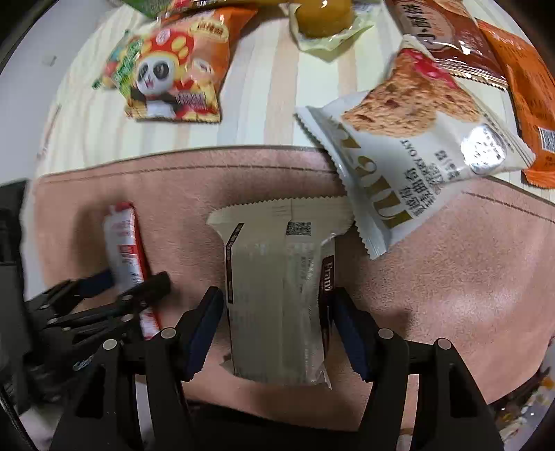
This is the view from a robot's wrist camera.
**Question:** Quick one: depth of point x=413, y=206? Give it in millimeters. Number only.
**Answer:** 93

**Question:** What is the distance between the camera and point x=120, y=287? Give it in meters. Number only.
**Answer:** 0.161

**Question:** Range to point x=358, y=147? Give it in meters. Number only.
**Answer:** 0.098

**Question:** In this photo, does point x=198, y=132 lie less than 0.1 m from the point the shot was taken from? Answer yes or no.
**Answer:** no

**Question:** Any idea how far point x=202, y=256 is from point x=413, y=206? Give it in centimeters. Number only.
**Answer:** 13.1

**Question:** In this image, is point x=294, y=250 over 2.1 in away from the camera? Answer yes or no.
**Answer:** yes

